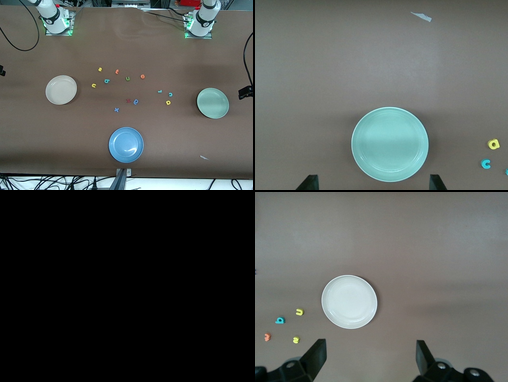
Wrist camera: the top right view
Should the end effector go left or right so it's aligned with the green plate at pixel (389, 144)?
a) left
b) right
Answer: b) right
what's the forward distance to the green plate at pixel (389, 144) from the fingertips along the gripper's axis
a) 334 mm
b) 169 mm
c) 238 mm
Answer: a) 334 mm
